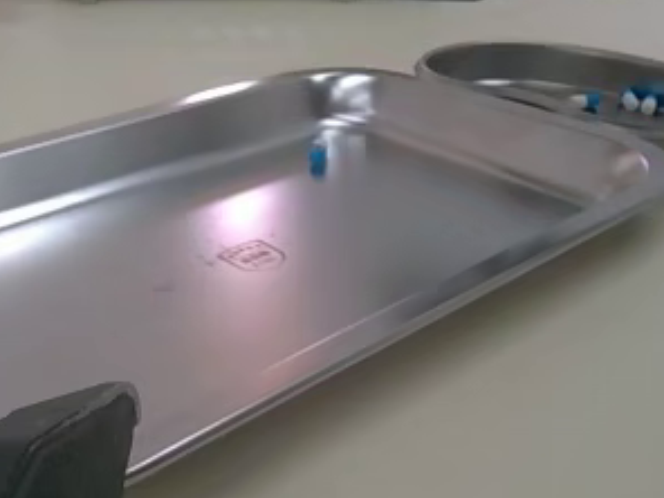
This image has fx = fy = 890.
[request] Which sits further from the lens, the spot at [490, 476] or the spot at [463, 120]?
[reply] the spot at [463, 120]
[request] What depth would a depth sensor at the camera report for the spot at [418, 167] in cm?
[reply] 41 centimeters
[request] Work out how far the spot at [353, 429] is from the camera's viewpoint. [cm]
[reply] 23 centimeters
